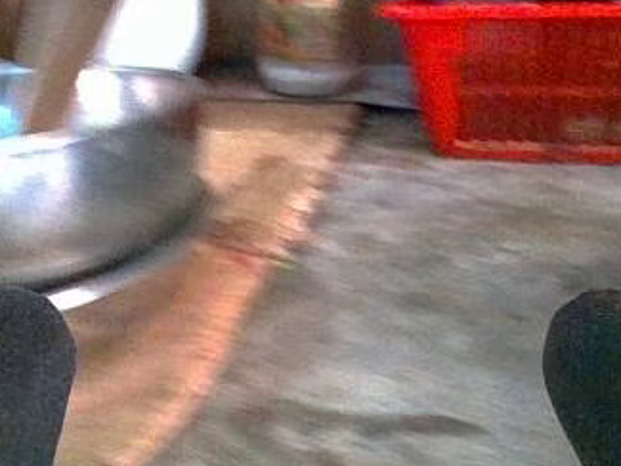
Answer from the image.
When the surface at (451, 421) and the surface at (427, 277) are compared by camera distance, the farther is the surface at (427, 277).
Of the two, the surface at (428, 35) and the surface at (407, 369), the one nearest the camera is the surface at (407, 369).
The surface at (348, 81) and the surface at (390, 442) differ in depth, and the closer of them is the surface at (390, 442).
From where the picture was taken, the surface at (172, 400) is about 19 centimetres away.
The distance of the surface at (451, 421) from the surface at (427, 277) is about 9 centimetres.
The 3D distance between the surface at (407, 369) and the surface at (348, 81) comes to 38 centimetres.
